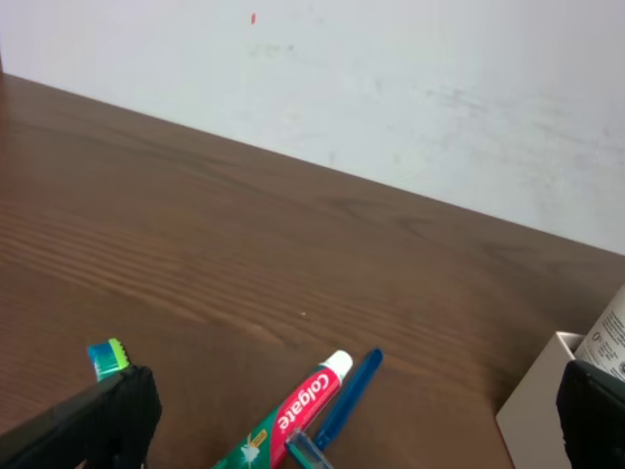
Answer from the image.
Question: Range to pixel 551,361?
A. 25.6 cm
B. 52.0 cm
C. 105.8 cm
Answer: A

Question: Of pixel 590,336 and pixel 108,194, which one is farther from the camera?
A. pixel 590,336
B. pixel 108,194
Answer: B

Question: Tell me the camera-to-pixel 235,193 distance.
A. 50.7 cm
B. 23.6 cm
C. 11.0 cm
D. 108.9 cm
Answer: A

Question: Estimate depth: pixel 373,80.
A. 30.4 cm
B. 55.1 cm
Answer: B

